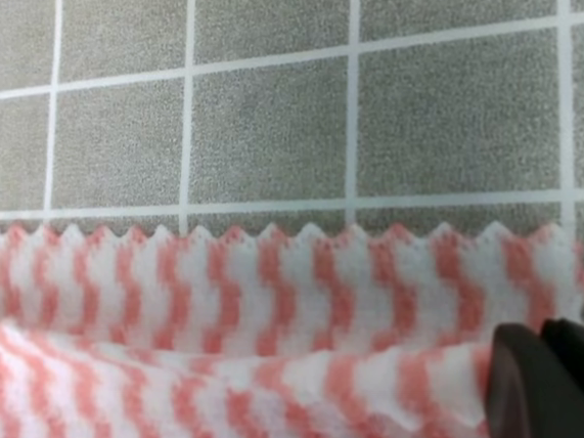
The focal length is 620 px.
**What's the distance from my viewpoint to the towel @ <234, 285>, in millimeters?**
159

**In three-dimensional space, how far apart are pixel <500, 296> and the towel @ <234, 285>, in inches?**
2.5

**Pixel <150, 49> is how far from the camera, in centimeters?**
18.0

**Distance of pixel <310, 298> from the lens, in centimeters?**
15.0

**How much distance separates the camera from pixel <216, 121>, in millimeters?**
168

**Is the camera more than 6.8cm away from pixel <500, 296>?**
yes

